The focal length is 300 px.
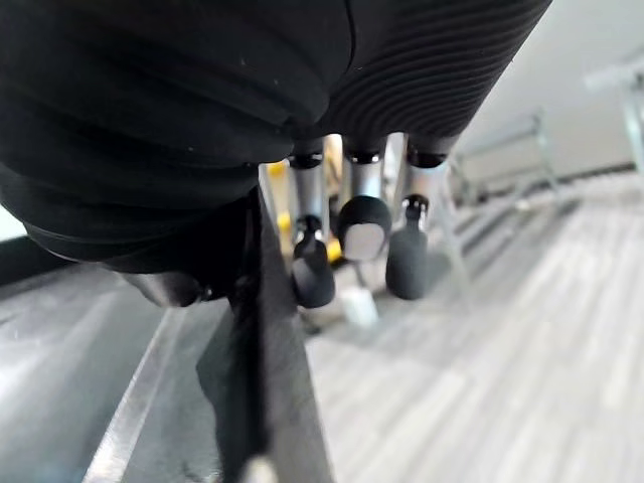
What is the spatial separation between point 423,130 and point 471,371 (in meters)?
0.960

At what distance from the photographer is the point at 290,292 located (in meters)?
0.083

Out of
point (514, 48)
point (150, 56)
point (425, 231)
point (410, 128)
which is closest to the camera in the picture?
point (150, 56)

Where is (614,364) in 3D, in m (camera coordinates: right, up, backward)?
(0.732, -0.272, -0.730)

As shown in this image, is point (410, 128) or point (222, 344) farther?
point (410, 128)

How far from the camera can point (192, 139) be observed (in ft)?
0.181

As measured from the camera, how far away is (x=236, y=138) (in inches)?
2.43

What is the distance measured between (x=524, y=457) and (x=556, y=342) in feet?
1.234

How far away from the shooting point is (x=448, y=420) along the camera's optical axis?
2.532 ft

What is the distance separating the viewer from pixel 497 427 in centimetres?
70.9

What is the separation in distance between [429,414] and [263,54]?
3.074 feet

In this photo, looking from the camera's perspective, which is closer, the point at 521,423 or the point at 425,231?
the point at 425,231

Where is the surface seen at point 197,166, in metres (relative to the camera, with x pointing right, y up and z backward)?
(-0.024, 0.018, -0.061)

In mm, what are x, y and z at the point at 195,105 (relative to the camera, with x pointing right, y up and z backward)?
(-20, 25, -52)

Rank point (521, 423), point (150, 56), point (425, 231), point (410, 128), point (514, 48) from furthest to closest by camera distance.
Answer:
point (521, 423) → point (425, 231) → point (410, 128) → point (514, 48) → point (150, 56)

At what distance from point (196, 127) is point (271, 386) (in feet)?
0.152

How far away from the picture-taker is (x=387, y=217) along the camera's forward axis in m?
0.133

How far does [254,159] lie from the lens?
0.069m

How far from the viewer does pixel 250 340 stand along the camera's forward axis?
5.5 centimetres

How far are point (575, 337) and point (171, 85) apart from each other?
112.5 centimetres

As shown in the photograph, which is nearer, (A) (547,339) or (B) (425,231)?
(B) (425,231)

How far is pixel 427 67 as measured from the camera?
68mm

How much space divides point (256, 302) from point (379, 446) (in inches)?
34.62
